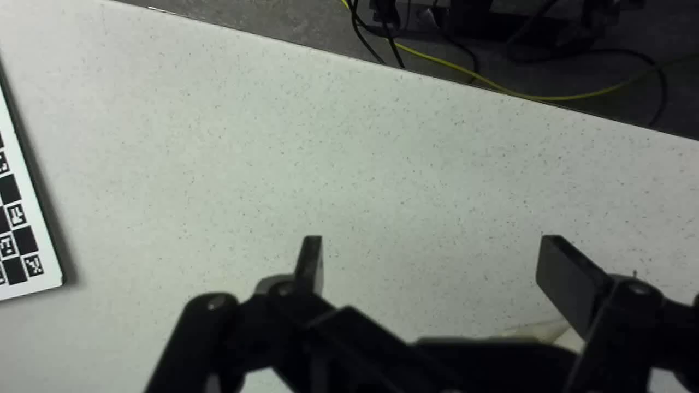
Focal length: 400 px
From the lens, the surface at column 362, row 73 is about 35 cm away.
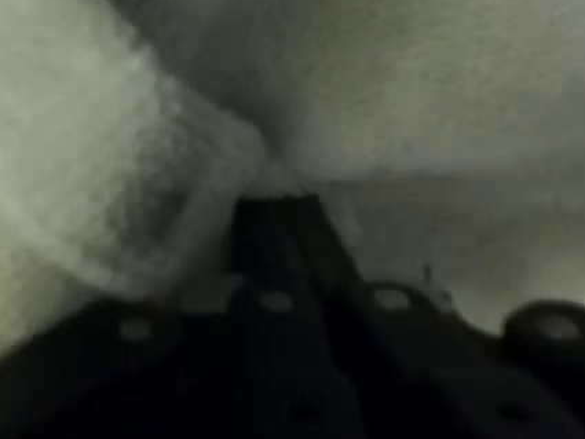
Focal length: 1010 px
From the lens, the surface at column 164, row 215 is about 14 cm away.
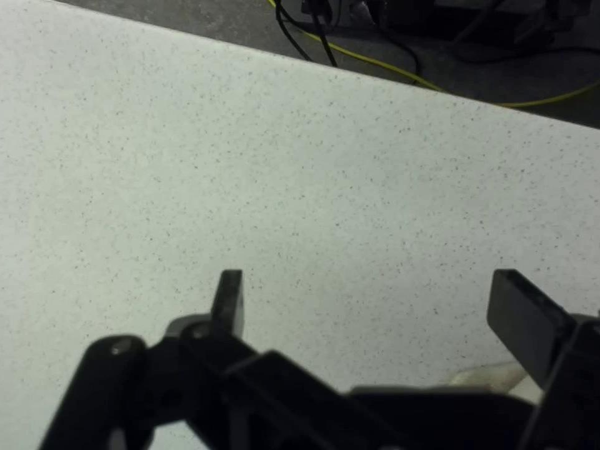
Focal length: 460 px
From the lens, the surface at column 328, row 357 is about 38 cm away.
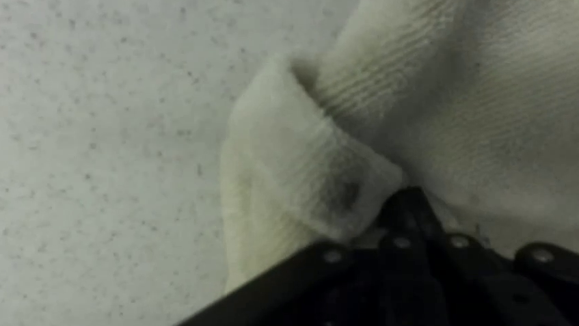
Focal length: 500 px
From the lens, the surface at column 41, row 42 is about 14 cm away.
